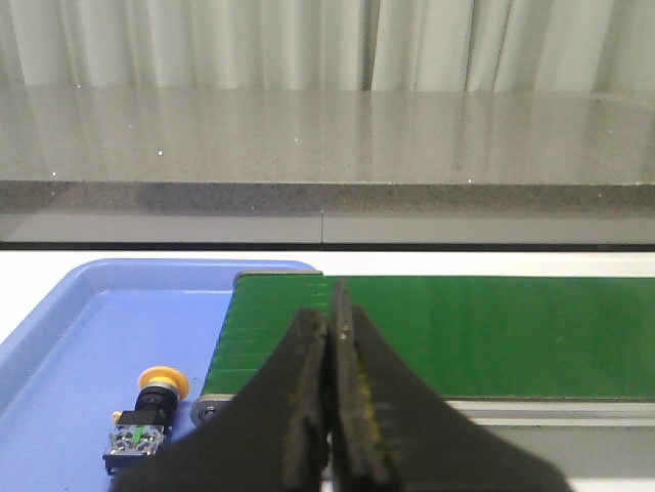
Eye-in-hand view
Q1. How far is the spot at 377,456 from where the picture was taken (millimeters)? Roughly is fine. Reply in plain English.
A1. It's 62 millimetres away.

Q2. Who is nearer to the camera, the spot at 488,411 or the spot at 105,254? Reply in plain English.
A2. The spot at 488,411, it seems.

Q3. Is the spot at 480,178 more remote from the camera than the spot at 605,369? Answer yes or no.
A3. yes

